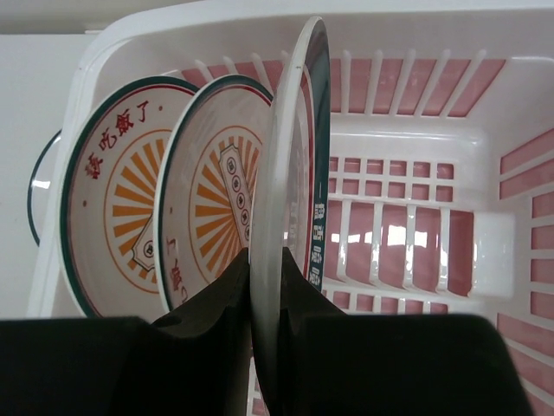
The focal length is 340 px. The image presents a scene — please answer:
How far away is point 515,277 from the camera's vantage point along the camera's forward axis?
224 mm

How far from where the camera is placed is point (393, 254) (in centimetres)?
28.5

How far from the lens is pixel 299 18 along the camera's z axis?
0.191 m

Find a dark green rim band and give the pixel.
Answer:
(321, 130)

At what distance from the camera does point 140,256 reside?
21.3 cm

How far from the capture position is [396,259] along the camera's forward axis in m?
0.284

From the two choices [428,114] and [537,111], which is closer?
[537,111]

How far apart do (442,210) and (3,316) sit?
0.450m

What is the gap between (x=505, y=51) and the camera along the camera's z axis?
19.7 centimetres

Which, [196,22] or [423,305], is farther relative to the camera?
[423,305]

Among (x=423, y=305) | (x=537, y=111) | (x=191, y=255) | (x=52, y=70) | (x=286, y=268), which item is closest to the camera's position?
(x=286, y=268)

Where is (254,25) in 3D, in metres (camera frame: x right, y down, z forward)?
(-0.014, -0.108, 0.198)

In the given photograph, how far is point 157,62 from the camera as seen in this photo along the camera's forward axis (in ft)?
0.747

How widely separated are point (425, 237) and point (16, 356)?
28.5 cm

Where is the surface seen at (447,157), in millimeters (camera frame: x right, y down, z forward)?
(146, -46, 293)

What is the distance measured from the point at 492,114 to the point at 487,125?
1.4cm

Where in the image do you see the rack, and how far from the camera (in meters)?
(415, 225), 0.283 meters

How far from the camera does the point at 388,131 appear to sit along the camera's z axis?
0.990 feet

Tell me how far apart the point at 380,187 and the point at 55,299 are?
9.96 inches
